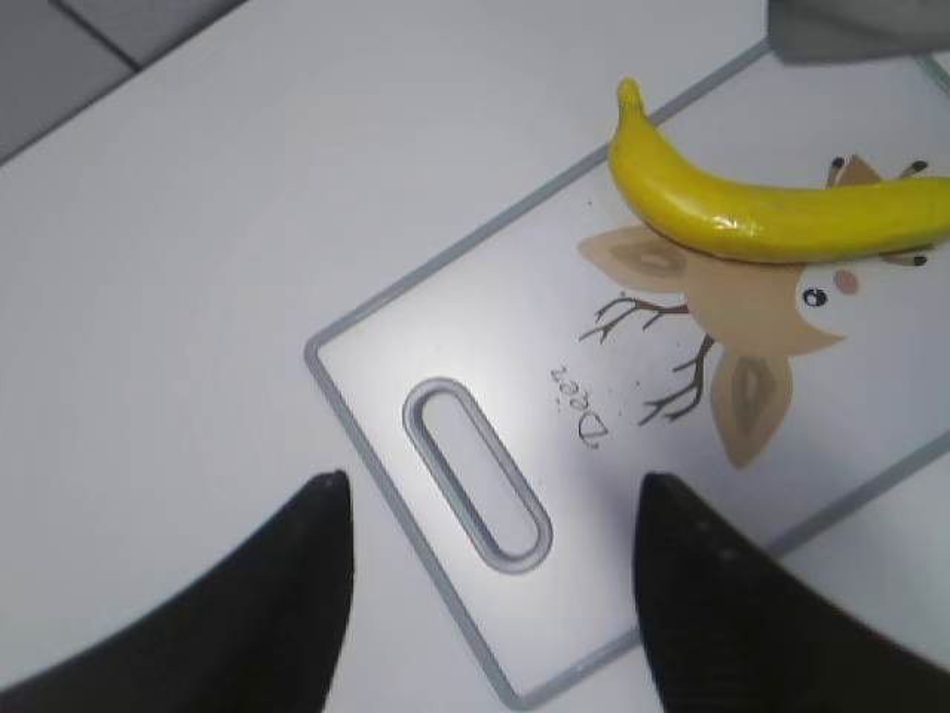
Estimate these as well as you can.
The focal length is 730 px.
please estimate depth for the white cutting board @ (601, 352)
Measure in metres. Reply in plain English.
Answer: The camera depth at the white cutting board @ (601, 352) is 0.38m.
